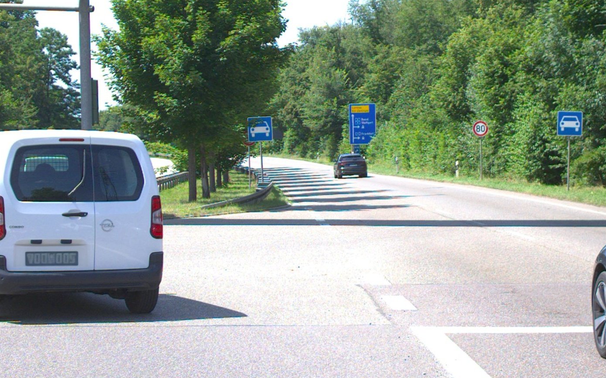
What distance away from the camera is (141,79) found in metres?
44.8

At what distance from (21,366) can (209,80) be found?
3229 cm

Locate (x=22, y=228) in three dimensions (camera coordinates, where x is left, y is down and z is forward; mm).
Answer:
(2514, 349, 13380)

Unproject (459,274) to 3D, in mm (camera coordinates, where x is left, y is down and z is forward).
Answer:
(-2071, 1130, 19874)

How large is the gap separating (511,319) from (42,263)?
14.9 ft

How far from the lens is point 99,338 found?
12858mm

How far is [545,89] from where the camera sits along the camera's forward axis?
192 ft

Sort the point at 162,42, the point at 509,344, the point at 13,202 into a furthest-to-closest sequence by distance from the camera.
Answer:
the point at 162,42 > the point at 13,202 > the point at 509,344

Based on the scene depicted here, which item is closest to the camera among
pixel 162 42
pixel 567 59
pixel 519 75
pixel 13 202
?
pixel 13 202

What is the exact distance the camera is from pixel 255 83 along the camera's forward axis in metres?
45.1

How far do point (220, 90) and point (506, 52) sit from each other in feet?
84.1

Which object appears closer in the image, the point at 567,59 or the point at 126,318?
the point at 126,318

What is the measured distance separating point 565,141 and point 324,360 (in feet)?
166

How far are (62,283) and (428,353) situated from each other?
11.6ft

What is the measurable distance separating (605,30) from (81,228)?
43145 mm

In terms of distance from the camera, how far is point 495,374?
1070 centimetres

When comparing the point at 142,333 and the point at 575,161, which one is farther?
the point at 575,161

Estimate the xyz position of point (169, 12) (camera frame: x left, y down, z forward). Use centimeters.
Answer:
(410, -538, 4564)

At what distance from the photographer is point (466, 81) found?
262 ft

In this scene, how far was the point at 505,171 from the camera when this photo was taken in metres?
71.8

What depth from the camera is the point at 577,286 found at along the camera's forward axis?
1800 cm

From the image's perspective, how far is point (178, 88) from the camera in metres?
44.4

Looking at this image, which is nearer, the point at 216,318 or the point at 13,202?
the point at 13,202
